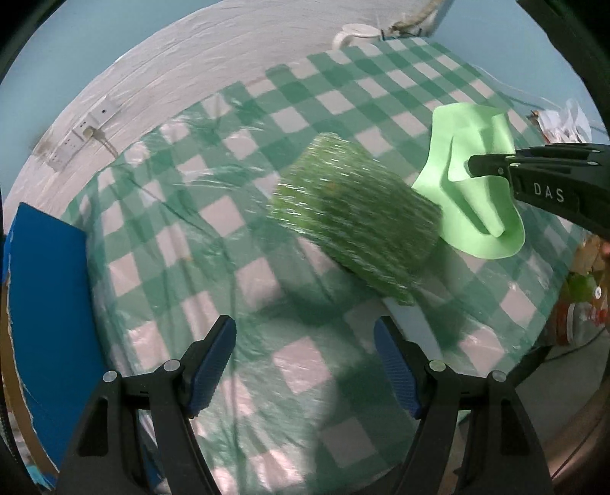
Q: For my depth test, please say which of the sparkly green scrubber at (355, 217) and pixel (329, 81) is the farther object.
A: pixel (329, 81)
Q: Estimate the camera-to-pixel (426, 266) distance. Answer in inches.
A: 6.5
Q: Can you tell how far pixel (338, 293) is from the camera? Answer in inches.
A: 6.6
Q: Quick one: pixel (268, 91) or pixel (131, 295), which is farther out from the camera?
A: pixel (268, 91)
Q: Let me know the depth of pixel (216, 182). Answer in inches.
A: 7.8
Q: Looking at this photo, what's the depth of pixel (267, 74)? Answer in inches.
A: 8.5
